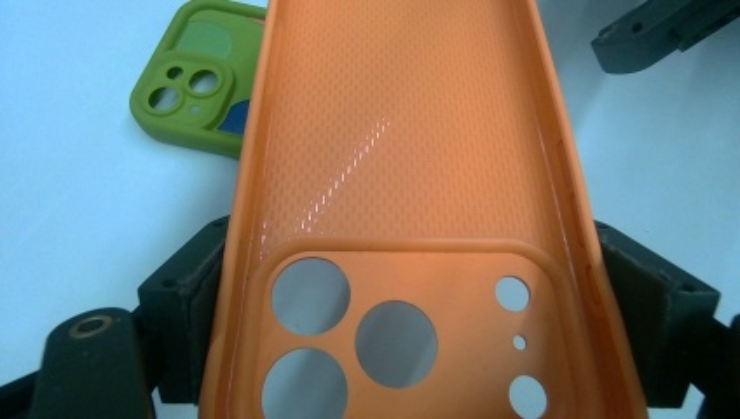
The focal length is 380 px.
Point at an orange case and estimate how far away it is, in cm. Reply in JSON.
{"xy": [412, 178], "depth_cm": 8.2}
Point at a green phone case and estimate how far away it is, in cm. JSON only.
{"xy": [191, 93], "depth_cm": 16.2}
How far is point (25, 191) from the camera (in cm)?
15.9
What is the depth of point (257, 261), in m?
0.07
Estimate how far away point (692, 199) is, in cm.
16.6
